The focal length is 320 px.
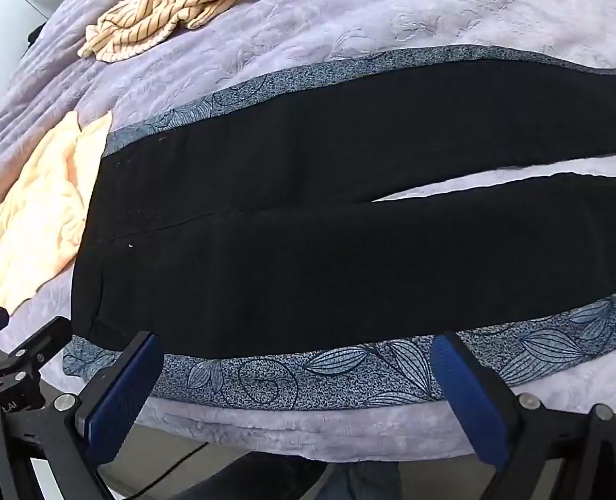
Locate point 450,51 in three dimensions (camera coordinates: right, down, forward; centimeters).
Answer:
(16.7, -22.8, 28.8)

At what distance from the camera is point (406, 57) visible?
303 mm

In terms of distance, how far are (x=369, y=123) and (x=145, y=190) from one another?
290mm

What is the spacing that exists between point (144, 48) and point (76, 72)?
0.801ft

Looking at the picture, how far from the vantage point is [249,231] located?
0.930ft

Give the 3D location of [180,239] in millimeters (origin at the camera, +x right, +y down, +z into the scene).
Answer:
(-133, -11, 313)

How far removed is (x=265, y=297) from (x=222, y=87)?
300mm

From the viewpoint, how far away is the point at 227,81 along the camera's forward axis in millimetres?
382

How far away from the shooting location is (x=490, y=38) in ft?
0.91

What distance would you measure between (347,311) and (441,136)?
18.6 centimetres

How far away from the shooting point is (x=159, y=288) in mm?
302

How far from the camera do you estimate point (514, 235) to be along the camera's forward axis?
0.712 feet

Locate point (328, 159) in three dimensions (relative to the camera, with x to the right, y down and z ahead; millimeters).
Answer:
(20, -88, 301)

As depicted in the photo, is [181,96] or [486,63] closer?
[486,63]

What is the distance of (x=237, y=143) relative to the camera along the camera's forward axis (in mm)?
344

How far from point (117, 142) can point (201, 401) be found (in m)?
0.42

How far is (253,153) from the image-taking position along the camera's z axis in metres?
0.33

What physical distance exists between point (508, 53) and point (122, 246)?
527 millimetres

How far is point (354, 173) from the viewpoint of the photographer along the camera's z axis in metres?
0.29

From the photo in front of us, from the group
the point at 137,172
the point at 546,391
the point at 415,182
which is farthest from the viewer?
the point at 137,172

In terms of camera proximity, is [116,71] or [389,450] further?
[116,71]

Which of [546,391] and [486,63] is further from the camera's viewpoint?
[486,63]

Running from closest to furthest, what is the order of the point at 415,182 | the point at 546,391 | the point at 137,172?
the point at 546,391
the point at 415,182
the point at 137,172
